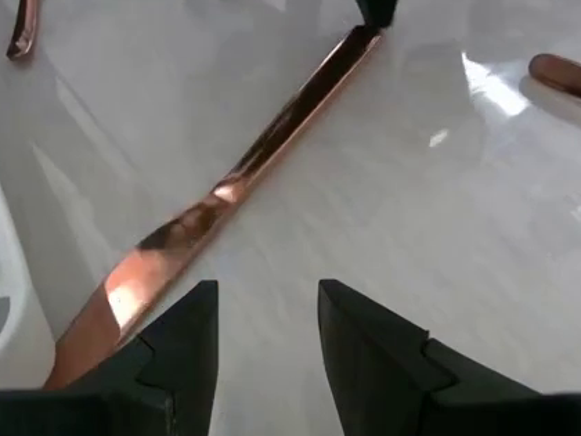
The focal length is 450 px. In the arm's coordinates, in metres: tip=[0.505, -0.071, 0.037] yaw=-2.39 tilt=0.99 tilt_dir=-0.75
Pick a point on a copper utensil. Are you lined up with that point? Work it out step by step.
Copper utensil: pixel (570, 78)
Where the gripper would land if lowered straight down: (280, 353)
Error right in the image ~ 0.127 m
Error up in the image ~ 0.108 m
Image right, in the arm's axes = (cos(yaw), sin(yaw)) = (cos(-2.39), sin(-2.39)) = (-0.731, -0.683)
Image up, in the arm's axes = (-sin(yaw), cos(yaw)) = (0.683, -0.731)
Move = error right * image right + error up * image up = 0.127 * (-0.731, -0.683) + 0.108 * (0.683, -0.731) = (-0.019, -0.166) m
Goal = tip + move = (0.505, -0.071) + (-0.019, -0.166) = (0.486, -0.237) m
Length of the move = sqrt((-0.019)**2 + (-0.166)**2) = 0.167 m
Lined up (within 0.02 m)? 0.167 >= 0.02, so no
